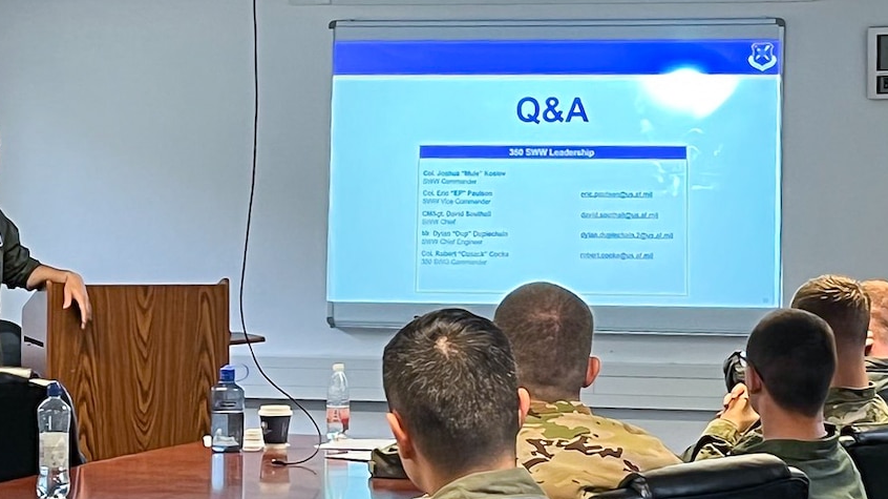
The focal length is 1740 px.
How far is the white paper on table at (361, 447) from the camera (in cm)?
511.7
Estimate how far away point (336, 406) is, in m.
5.412
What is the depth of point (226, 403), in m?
4.984
